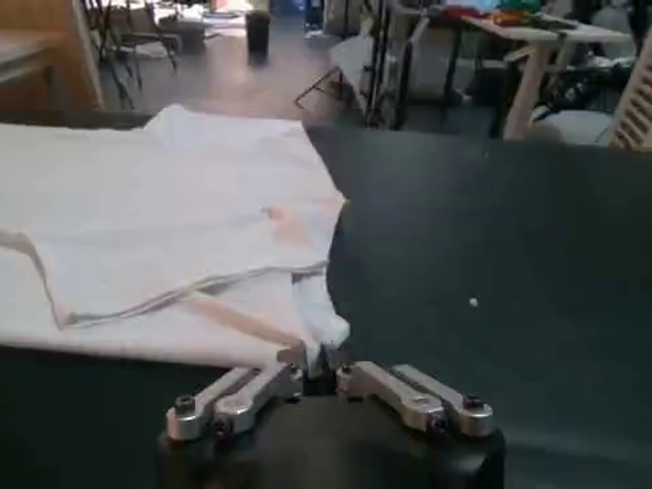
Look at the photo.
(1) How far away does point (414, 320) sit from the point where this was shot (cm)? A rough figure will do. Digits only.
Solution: 29
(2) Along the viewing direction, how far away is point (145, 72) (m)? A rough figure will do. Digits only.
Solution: 4.02
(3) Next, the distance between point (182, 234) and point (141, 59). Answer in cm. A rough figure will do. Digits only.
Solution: 488
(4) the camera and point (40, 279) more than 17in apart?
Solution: no
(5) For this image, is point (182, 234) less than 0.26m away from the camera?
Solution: no
